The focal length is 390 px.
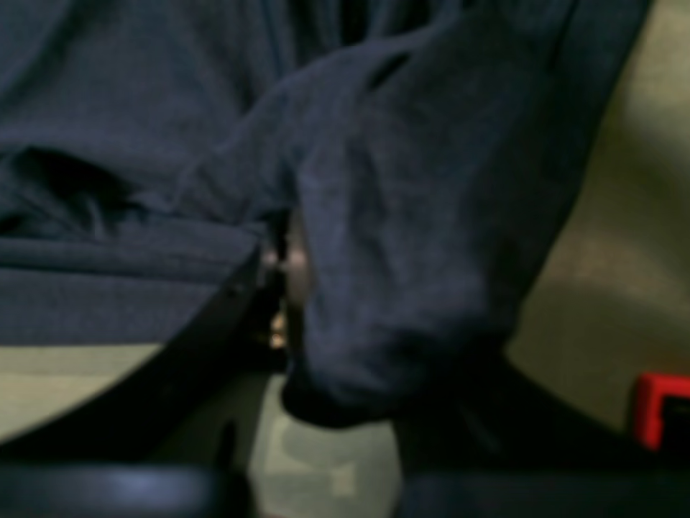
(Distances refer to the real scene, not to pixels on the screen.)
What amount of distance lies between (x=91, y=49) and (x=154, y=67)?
3.0 cm

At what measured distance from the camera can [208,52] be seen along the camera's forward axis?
13.7 cm

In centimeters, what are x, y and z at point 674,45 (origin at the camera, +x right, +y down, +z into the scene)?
(9.6, -6.2, 11.8)

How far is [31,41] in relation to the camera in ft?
0.497

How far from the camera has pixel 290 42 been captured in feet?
0.420

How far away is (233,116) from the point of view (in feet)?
0.445

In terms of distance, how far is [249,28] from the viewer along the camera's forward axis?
135 millimetres

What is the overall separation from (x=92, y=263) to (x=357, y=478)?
0.419 feet

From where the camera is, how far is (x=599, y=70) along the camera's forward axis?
114mm

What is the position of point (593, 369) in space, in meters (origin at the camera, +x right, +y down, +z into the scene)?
(0.077, 0.035, 0.127)

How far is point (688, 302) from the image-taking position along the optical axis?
0.121 metres

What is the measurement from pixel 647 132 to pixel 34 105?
22.1cm

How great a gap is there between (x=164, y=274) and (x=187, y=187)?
0.033 metres

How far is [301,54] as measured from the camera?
0.128 metres

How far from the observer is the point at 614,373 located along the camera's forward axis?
12.6 cm

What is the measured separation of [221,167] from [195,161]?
13 mm

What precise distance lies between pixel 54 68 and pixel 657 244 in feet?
0.732

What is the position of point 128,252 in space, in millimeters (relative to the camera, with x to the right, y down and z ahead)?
(-80, -3, 142)
